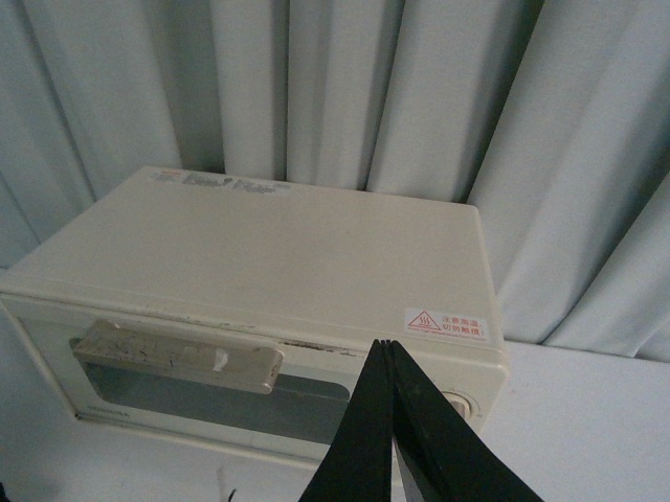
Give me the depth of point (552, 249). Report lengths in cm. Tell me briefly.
The z-distance from the camera to point (552, 249) is 43.9cm.
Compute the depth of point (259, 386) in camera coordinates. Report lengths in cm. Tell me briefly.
In camera coordinates, point (259, 386) has a depth of 25.8cm.
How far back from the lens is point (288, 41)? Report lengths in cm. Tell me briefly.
Measured from the camera, point (288, 41) is 35.8cm away.
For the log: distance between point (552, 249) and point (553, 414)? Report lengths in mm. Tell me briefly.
From point (552, 249) to point (553, 414) it is 189mm.
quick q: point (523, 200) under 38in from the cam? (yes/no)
yes
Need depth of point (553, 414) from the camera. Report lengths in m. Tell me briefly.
The distance between the lens and point (553, 414) is 0.466m.
